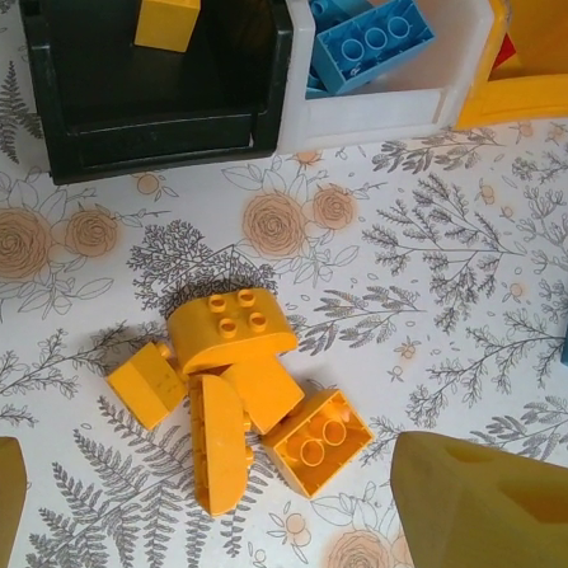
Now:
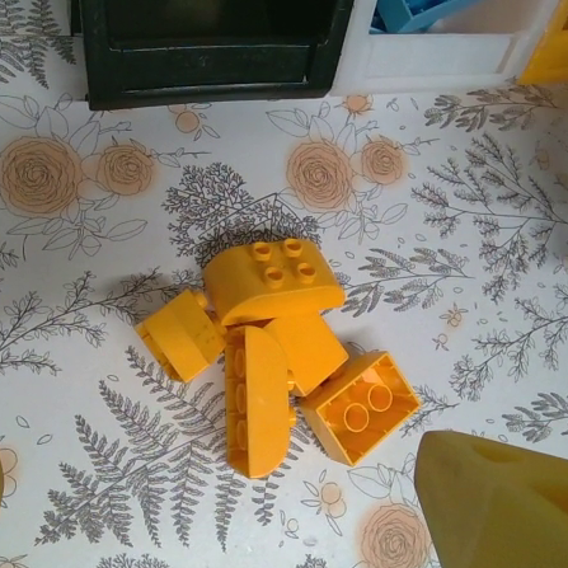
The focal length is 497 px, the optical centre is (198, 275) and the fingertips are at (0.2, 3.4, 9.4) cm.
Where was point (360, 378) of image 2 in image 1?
[315, 415]
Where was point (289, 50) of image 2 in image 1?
[232, 119]
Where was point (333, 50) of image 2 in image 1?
[273, 117]
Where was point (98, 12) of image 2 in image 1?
[53, 105]
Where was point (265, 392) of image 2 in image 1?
[222, 435]
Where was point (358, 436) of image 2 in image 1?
[315, 470]
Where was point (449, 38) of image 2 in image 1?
[382, 96]
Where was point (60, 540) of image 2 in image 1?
out of view
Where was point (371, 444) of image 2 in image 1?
[327, 476]
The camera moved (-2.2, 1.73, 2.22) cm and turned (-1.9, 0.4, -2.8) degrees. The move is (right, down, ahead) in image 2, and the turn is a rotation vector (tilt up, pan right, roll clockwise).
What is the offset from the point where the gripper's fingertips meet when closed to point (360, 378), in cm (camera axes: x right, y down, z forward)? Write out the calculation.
In image 1: (315, 415)
Lens distortion: small
Without the rotation = (315, 415) rotated by (1.9, -0.4, 2.8) degrees = (304, 403)
Shift in x = 304 - 360 = -56 px
Pixels from centre = 304 - 198 = 106 px
Depth = (focal length · move right - pixels from centre · move ahead) / shift = (497 · (-2.2) - 106 · 2.22) / (-56) = (-1093.4 - 235.32) / (-56) = -1328.72 / (-56) = 23.7 cm
Right of the camera = (x - centre x) · depth / focal length = (360 - 198) · 23.7 / 497 = 7.7 cm
Down from the camera = (y - centre y) · depth / focal length = (378 - 275) · 23.7 / 497 = 4.9 cm
From the fingertips = (right, down, depth) - fingertips = (7.7, 4.9, 23.7) - (0.2, 3.4, 9.4) = (7.5, 1.5, 14.3) cm
If I closed now, would that point be between the fingertips? no
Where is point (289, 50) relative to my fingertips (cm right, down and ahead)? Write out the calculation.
In image 1: (232, 119)
Lens distortion: small
Without the rotation = (232, 119) rotated by (1.9, -0.4, 2.8) degrees = (237, 103)
Shift in y = 103 - 50 = 53 px
Pixels from centre = 103 - 275 = -172 px
Depth = (focal length · move down - pixels from centre · move ahead) / shift = (497 · 1.73 - (-172) · 2.22) / 53 = (859.81 - (-381.84)) / 53 = 1241.65 / 53 = 23.4 cm
Right of the camera = (x - centre x) · depth / focal length = (289 - 198) · 23.4 / 497 = 4.3 cm
Down from the camera = (y - centre y) · depth / focal length = (50 - 275) · 23.4 / 497 = -10.6 cm
From the fingertips = (right, down, depth) - fingertips = (4.3, -10.6, 23.4) - (0.2, 3.4, 9.4) = (4.1, -14.0, 14.0) cm
If I closed now, would that point be between the fingertips? no
